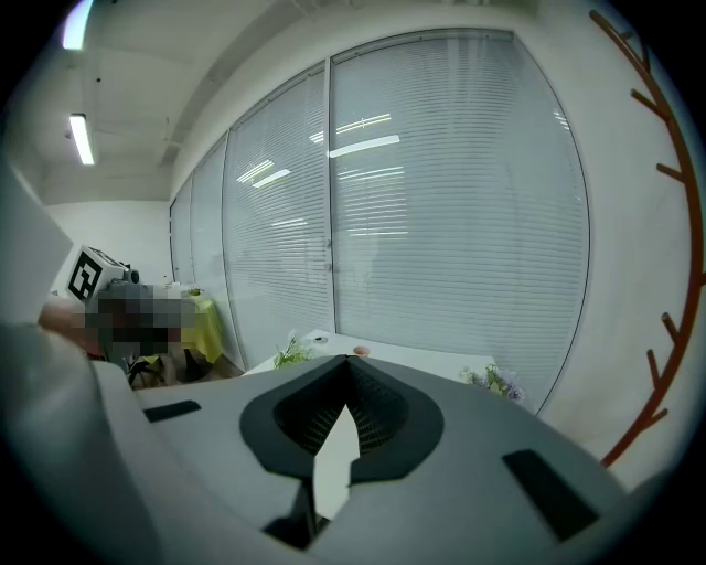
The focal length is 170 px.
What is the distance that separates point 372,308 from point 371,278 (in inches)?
5.11

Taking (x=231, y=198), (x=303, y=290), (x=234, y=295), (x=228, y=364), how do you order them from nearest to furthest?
(x=303, y=290) → (x=231, y=198) → (x=234, y=295) → (x=228, y=364)

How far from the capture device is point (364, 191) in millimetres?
638

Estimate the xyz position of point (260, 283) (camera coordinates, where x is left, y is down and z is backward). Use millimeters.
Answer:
(588, 34, -1012)

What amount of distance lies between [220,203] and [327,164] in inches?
44.85

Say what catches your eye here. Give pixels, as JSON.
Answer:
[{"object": "vase", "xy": [360, 351]}]

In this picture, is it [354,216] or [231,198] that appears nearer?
[354,216]

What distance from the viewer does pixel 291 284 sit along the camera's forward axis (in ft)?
2.902

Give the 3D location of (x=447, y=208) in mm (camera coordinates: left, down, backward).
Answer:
(-339, -246, -514)

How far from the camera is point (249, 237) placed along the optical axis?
100.1 cm

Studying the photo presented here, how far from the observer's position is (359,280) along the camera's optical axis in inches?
28.04

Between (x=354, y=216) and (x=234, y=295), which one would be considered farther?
(x=234, y=295)

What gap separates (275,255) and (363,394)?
3.143ft

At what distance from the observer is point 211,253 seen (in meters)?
1.335

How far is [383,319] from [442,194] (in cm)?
53.8

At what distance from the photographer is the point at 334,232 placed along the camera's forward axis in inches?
28.57

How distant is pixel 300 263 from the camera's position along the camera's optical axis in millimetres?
830

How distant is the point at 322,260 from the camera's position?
0.769 metres
